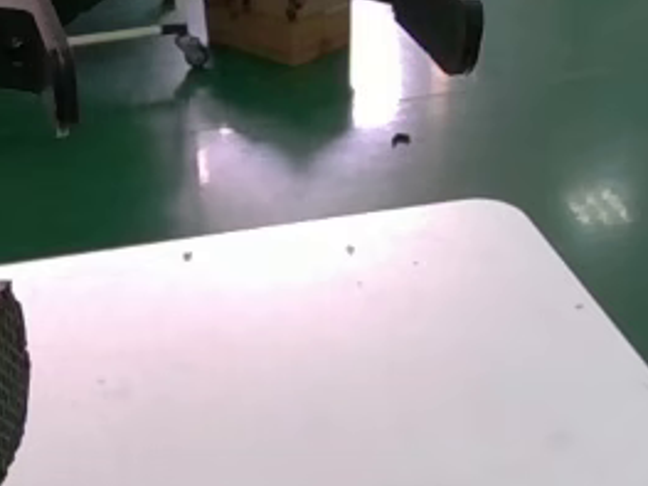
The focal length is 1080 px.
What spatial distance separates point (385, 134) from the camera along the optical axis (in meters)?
2.762

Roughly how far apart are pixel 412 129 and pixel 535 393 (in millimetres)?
1980

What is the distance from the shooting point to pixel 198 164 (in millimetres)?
2635

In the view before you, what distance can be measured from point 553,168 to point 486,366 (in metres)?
1.803

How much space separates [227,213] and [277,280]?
1.476 meters

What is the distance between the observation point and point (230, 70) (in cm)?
312.2

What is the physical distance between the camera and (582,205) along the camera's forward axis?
8.029ft

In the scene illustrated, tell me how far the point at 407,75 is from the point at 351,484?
2.425m

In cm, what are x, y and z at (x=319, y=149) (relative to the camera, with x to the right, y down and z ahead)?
(-1.4, -23.4, 269.6)

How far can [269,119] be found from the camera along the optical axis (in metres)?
2.846

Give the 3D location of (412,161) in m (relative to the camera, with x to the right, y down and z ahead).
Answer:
(0.215, -0.198, 2.640)

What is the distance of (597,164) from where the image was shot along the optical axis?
261.6cm

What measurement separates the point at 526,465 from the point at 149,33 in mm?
2618

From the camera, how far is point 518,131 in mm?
2779

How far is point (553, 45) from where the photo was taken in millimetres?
3278

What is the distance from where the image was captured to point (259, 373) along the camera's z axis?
0.863 m

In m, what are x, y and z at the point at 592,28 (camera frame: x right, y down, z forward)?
(0.835, -0.668, 3.377)

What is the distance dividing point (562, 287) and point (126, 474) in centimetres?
42.5
